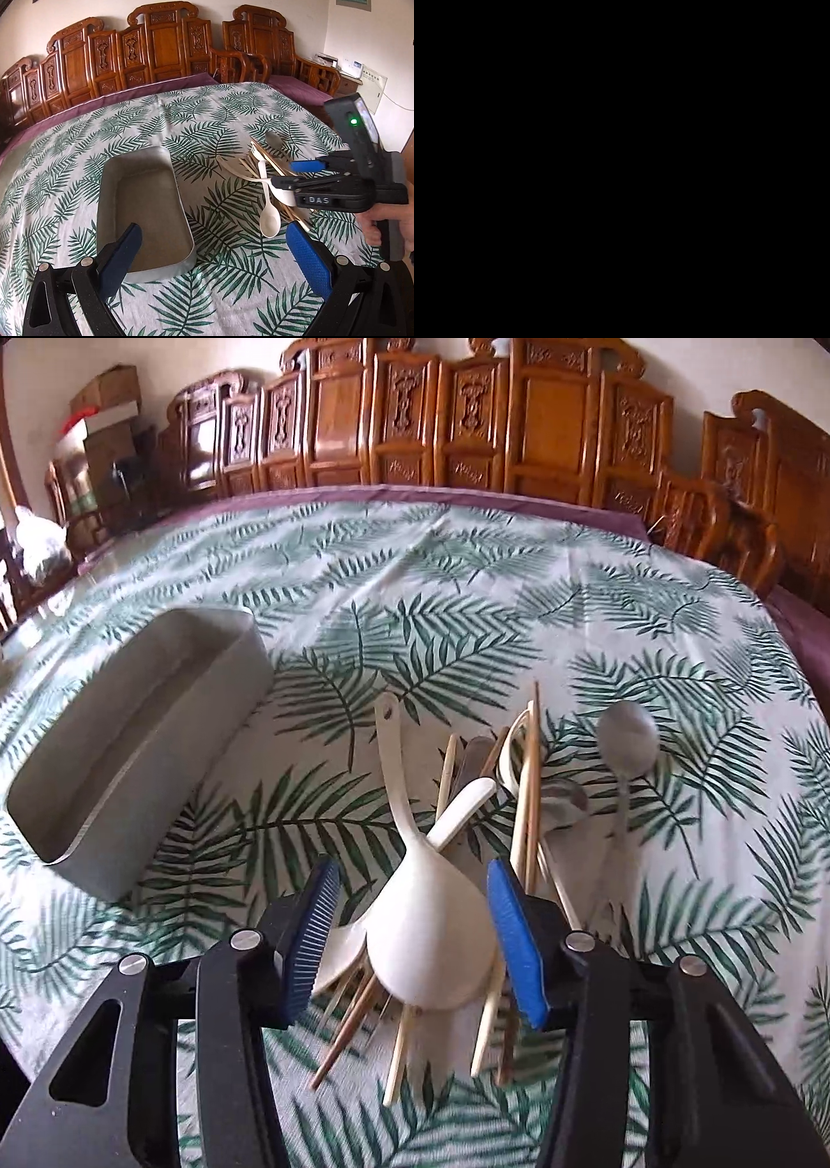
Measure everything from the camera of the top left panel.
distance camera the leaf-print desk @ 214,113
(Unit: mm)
512 millimetres
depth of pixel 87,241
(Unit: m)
0.225 metres
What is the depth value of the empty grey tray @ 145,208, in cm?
27.5 centimetres
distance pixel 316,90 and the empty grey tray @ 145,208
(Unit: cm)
135.9 centimetres
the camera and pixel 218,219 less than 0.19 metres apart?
no
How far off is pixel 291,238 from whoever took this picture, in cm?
10.2 centimetres
